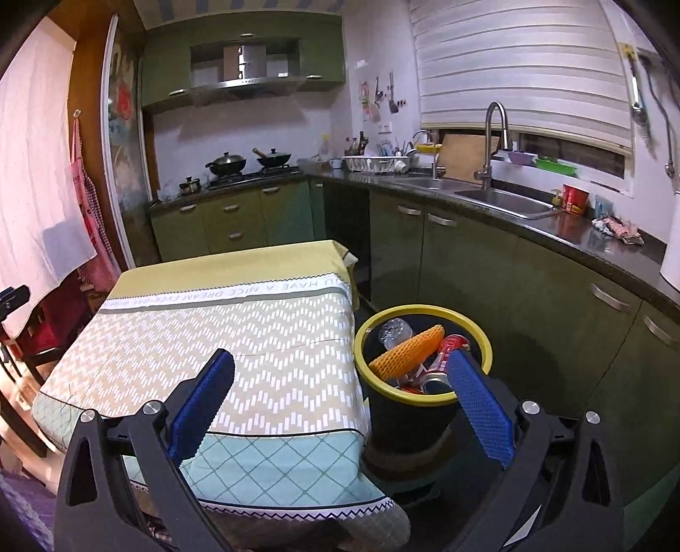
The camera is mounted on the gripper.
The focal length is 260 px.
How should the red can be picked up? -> Gently by its sides, without crushing it.
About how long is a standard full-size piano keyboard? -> A standard 88-key piano keyboard is about 1.2 metres long.
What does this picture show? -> It shows a kitchen with dark green cabinets, a table with a patterned cloth, and a yellow-rimmed bin holding a few items between two gripper fingers.
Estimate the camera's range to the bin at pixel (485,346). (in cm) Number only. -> 38.2
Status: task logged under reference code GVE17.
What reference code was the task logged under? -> The reference code is GVE17.
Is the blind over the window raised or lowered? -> The blind is mostly lowered, with a gap at the bottom.
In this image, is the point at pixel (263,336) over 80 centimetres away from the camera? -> No
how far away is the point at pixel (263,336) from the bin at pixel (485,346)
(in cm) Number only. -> 36.1
